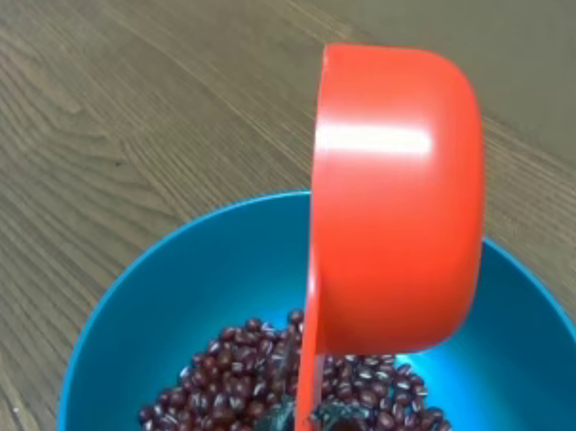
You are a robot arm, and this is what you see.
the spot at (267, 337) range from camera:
265 millimeters.
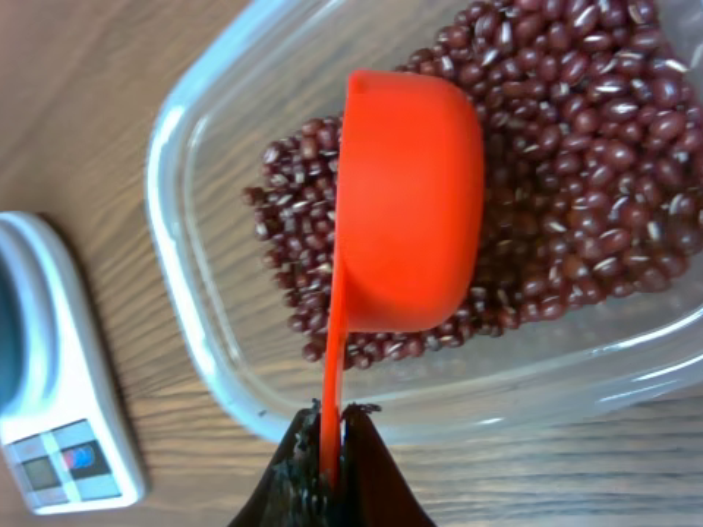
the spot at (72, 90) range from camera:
309 millimeters.
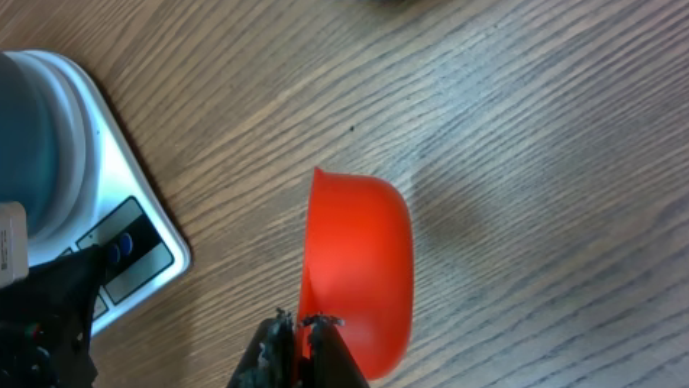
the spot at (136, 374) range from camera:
351 millimeters.
